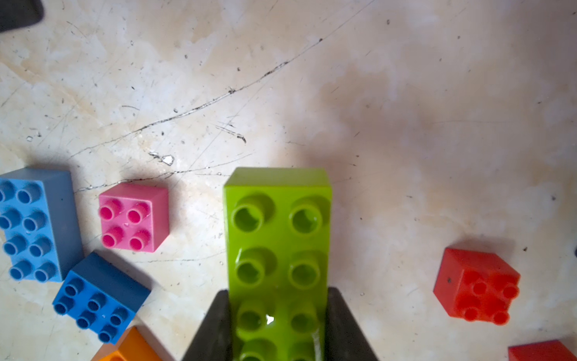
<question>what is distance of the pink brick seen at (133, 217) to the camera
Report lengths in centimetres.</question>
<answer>Seen from the camera, the pink brick seen at (133, 217) lies at a depth of 14.3 cm.</answer>
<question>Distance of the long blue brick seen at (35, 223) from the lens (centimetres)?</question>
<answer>Measured from the camera, the long blue brick seen at (35, 223) is 14.2 cm away.</answer>
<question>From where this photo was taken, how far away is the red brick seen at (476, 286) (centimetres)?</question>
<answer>From the lens, the red brick seen at (476, 286) is about 15.3 cm away.</answer>
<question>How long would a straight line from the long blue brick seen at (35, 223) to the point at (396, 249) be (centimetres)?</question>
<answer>The Euclidean distance from the long blue brick seen at (35, 223) to the point at (396, 249) measures 21.3 cm.</answer>
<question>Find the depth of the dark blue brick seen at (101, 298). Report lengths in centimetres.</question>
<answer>The estimated depth of the dark blue brick seen at (101, 298) from the camera is 16.3 cm.</answer>
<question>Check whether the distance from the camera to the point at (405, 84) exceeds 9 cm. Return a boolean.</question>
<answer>true</answer>
